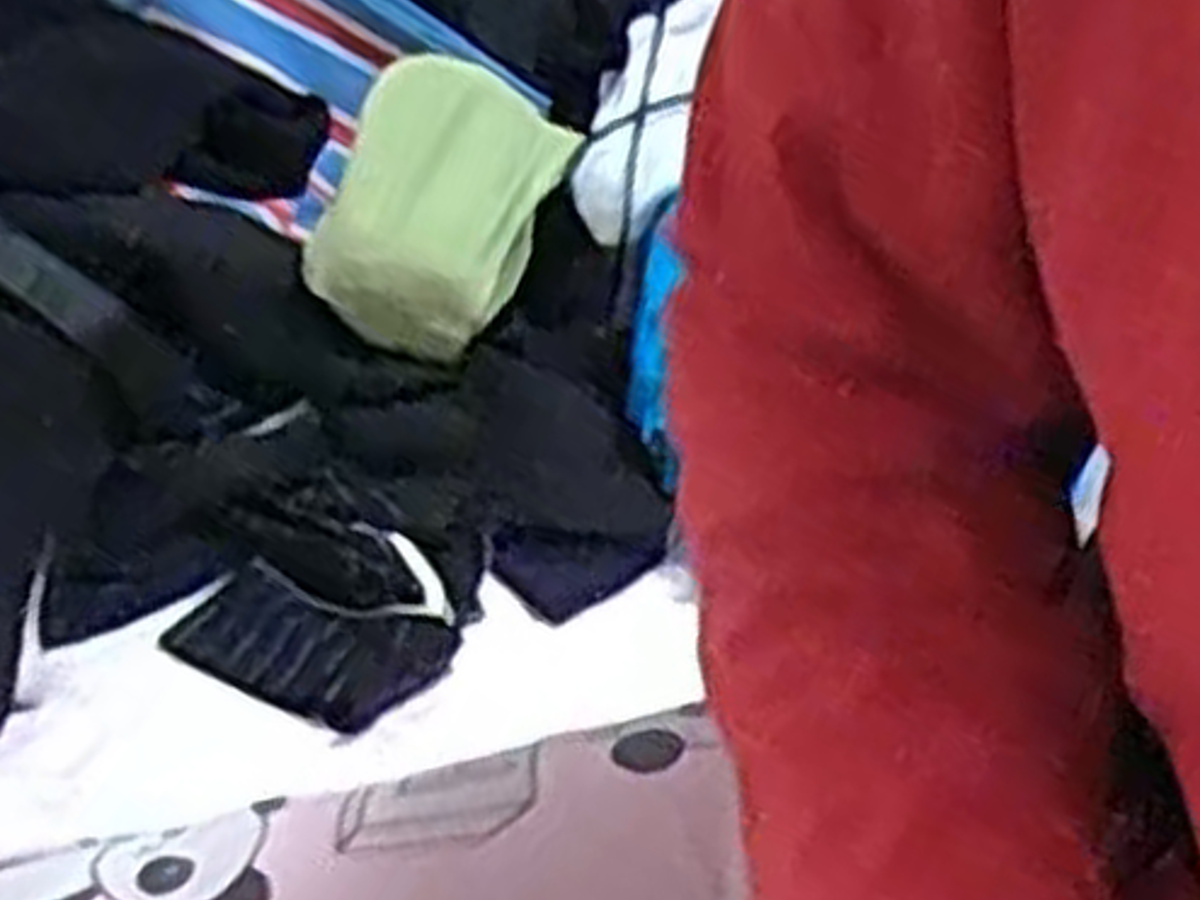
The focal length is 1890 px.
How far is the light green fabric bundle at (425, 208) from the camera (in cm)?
78.8
